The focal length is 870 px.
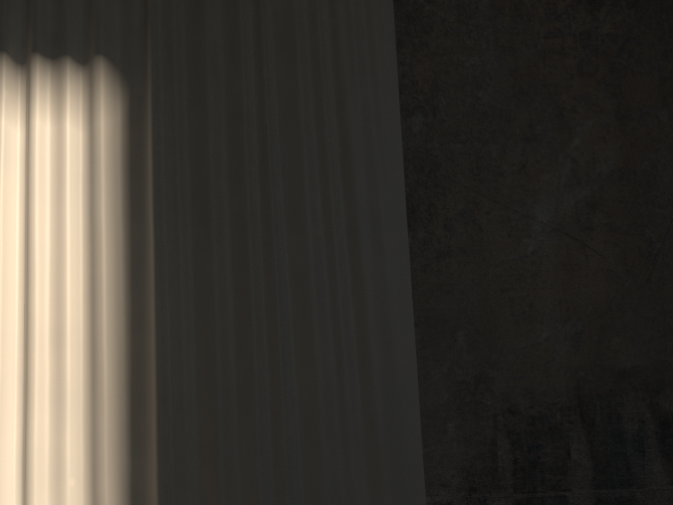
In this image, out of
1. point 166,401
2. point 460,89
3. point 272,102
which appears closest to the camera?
point 166,401

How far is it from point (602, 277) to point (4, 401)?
393 centimetres

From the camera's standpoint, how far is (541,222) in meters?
6.07

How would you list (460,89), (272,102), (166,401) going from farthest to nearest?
(460,89) > (272,102) > (166,401)

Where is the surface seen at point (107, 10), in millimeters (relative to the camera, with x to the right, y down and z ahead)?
(-1462, -1517, 5851)

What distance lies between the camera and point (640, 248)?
6.14 meters

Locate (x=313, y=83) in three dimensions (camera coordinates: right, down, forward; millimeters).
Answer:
(-155, -1088, 5959)

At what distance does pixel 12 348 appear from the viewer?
16.8ft

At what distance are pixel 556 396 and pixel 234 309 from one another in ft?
7.13

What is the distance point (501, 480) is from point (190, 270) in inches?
92.9

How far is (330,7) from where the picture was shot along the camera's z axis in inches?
243

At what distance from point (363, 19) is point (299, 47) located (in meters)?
0.51

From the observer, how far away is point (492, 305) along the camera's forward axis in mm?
5821

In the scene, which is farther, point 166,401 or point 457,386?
point 457,386

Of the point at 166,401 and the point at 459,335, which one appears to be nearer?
the point at 166,401

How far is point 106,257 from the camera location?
5.29 meters

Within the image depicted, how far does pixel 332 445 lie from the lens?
5177 millimetres

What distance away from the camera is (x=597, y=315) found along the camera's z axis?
5.92 metres

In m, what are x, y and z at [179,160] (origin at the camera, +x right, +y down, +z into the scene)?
(-0.98, -0.56, 5.61)

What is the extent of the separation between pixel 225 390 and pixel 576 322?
2411 millimetres

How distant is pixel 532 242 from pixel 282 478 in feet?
7.74

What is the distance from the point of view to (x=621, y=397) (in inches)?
227

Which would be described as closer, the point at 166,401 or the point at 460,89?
the point at 166,401
